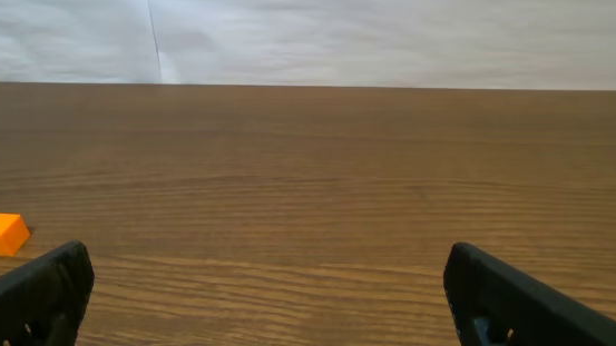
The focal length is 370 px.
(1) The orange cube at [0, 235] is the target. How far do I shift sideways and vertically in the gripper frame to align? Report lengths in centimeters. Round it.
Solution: 23 cm to the left; 14 cm down
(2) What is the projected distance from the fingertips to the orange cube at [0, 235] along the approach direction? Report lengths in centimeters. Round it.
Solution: about 16 cm
